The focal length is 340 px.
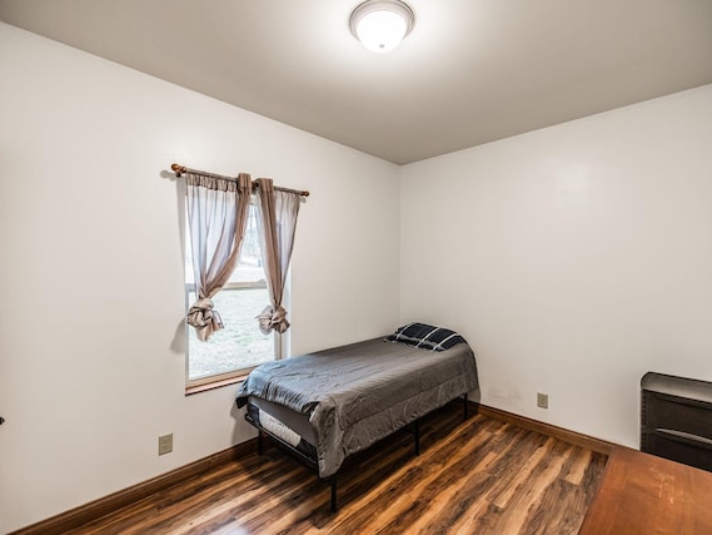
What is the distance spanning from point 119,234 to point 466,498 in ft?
8.62

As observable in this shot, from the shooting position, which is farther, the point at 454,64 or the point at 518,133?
the point at 518,133

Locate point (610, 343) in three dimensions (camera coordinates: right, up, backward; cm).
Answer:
(193, -58, -255)

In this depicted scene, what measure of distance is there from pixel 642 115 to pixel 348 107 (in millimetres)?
2114

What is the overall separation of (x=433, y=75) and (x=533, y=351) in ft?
7.72

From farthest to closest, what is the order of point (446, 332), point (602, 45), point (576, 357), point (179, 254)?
point (446, 332)
point (576, 357)
point (179, 254)
point (602, 45)

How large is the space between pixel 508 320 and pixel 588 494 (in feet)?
4.50

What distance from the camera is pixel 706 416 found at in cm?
188

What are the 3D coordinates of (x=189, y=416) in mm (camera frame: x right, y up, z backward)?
(-1110, -997, -2311)

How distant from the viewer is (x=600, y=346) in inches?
102

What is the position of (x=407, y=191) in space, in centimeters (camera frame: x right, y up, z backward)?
(60, 88, -395)

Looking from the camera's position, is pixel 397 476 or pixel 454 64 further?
pixel 397 476

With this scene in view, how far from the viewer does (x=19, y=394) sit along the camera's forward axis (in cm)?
175

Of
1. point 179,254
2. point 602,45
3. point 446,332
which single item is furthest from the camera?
point 446,332

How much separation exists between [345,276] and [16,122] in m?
2.43

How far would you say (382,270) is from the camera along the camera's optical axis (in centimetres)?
380

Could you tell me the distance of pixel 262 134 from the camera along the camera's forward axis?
8.92 ft

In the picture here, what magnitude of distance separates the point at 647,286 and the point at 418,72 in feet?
7.13

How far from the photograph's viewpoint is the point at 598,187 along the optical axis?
8.55 ft

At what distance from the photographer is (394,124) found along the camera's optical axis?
2.84 m

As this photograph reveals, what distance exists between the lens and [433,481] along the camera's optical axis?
89.4 inches

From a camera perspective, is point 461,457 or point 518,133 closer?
point 461,457

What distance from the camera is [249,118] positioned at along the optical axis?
8.67 feet
